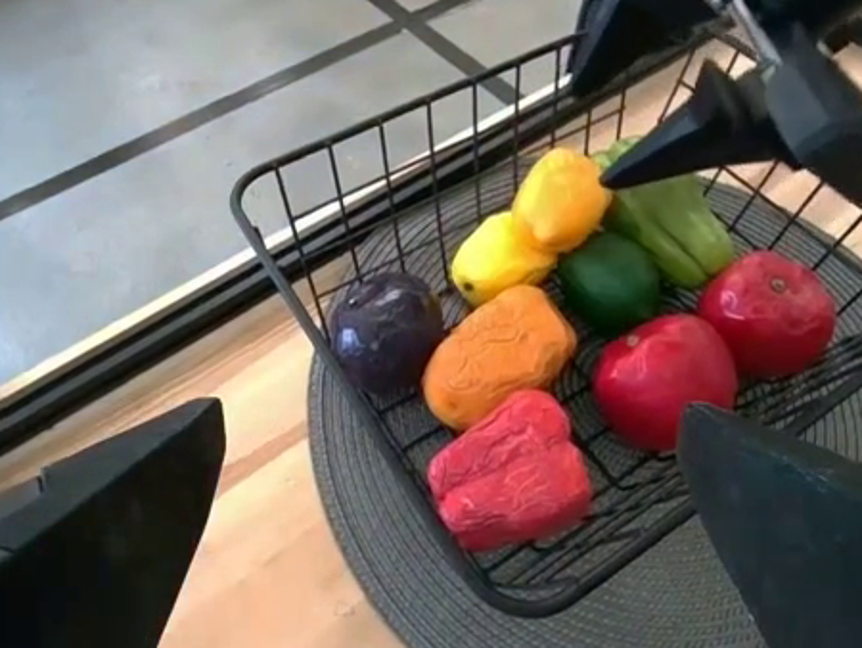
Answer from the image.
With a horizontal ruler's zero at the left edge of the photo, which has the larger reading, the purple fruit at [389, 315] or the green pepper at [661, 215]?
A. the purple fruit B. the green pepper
B. the green pepper
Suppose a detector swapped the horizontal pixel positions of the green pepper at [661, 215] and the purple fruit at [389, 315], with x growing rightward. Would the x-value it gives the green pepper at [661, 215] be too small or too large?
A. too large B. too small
B. too small
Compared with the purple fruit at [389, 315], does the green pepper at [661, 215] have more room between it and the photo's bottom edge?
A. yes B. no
A. yes
